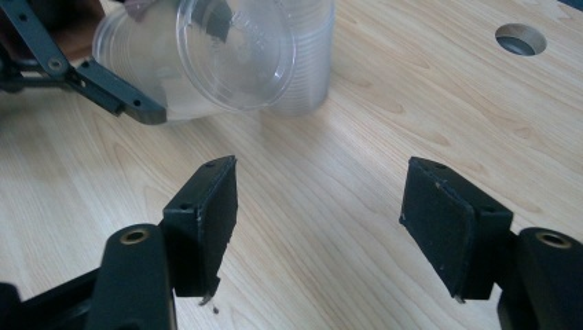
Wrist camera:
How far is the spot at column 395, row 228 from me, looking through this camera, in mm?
~232 mm
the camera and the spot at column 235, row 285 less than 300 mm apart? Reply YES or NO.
YES
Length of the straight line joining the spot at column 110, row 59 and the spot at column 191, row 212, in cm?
~12.5 cm
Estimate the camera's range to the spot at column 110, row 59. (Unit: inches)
~5.9 in
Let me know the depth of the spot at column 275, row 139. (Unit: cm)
~27.4 cm
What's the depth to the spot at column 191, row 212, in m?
~0.067 m
